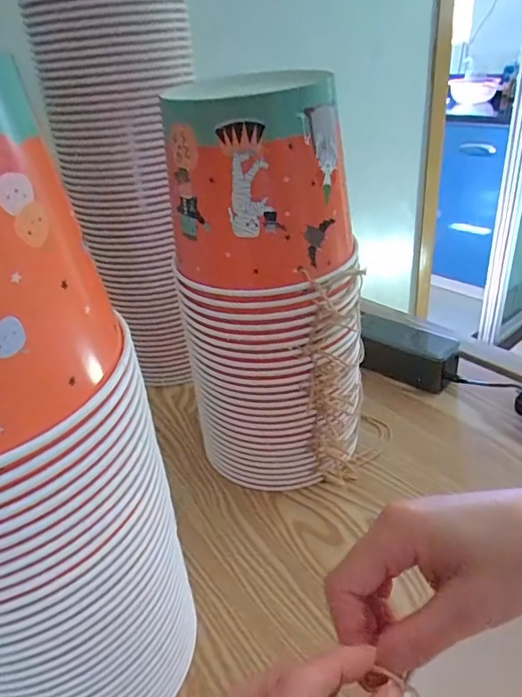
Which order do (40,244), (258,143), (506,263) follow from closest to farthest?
1. (40,244)
2. (258,143)
3. (506,263)

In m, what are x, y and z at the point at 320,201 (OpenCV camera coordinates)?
(0.043, -0.106, 0.378)

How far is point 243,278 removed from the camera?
0.39 metres

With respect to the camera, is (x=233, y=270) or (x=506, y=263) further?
(x=506, y=263)

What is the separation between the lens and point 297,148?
35.2 centimetres

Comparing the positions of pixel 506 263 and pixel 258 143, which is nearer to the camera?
pixel 258 143

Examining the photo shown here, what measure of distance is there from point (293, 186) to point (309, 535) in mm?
293

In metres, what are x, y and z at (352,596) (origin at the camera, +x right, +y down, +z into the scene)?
(0.041, 0.112, 0.235)

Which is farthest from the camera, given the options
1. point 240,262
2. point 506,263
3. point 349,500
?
point 506,263

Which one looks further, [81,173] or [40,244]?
[81,173]

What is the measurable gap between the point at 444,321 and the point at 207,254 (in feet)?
7.13

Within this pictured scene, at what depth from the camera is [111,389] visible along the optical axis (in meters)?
0.25

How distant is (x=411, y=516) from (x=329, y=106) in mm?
274

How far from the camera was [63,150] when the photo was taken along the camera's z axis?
1.880 ft

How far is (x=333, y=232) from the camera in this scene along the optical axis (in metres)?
0.40

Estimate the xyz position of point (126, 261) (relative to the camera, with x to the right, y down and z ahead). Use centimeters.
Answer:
(-15.2, -9.8, 58.8)

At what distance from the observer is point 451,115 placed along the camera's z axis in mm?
2130

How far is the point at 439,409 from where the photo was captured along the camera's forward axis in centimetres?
59.0

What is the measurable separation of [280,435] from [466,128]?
2.12 metres

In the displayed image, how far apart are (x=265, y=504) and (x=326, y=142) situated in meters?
0.32

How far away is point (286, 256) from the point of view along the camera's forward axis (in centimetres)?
38.3

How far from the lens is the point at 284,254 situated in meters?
0.38

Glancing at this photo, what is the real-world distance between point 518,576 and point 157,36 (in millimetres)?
546
